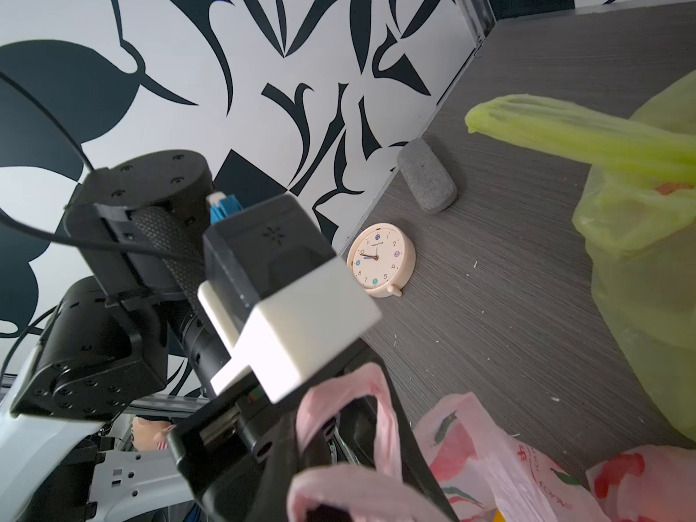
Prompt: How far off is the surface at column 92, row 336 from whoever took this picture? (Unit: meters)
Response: 0.15 m

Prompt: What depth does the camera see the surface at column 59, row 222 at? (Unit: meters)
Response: 0.39 m

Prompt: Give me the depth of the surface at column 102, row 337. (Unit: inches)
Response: 6 in

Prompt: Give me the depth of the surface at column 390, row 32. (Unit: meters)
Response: 0.56 m

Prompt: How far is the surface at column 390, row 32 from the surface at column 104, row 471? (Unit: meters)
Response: 0.75 m

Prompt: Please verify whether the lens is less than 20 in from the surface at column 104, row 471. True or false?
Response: true

